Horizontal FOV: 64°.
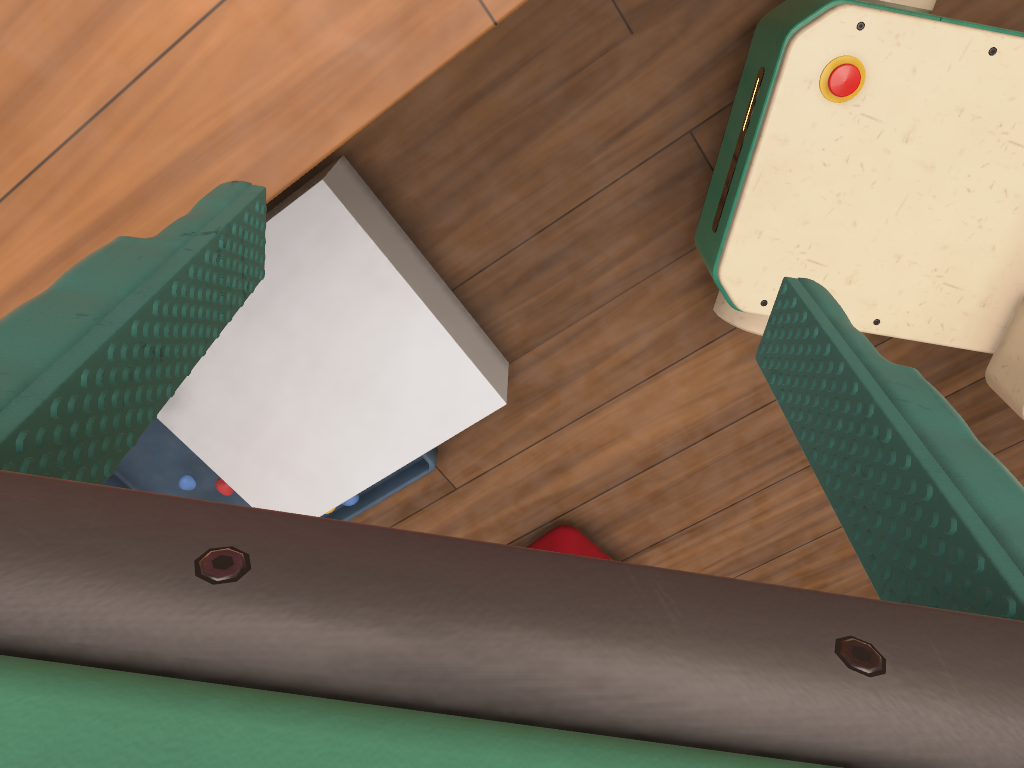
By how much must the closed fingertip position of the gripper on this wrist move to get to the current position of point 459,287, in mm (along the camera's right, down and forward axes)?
(-82, -118, 1024)

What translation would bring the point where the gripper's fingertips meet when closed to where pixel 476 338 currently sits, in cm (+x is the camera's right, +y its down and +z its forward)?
(-5.6, -4.1, 100.8)

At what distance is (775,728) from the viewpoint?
0.218 feet

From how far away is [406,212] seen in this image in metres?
1.18

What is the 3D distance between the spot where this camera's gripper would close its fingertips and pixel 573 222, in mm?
996

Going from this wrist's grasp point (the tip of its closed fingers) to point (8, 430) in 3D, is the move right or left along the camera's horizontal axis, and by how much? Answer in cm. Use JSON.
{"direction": "left", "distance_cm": 6.5}

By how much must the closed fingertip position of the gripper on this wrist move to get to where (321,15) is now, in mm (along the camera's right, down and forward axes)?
(-89, -140, 164)

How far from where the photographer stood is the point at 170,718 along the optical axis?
5.7 cm

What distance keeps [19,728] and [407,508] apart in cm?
140.4

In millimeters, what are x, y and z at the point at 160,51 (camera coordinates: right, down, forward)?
(-164, -155, 380)

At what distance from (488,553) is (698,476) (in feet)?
4.45

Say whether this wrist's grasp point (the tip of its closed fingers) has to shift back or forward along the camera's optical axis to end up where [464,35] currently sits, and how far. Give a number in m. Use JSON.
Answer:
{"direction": "forward", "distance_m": 0.167}

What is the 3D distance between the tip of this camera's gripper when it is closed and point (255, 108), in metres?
0.25

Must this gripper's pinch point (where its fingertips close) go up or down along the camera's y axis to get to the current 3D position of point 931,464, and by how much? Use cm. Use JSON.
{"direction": "down", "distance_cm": 4.1}

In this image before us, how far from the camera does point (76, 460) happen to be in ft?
0.39

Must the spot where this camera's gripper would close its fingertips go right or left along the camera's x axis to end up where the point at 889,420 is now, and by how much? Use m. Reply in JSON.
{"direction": "right", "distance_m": 0.064}

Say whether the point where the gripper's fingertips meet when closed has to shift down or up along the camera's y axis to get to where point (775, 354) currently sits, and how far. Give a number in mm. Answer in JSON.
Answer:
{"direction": "down", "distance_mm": 20}

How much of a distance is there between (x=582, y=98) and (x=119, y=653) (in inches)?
43.88

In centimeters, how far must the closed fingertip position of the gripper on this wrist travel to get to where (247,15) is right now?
24.9

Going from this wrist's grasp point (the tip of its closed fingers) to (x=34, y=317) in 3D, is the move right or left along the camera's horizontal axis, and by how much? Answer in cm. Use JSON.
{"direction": "left", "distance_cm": 7.5}
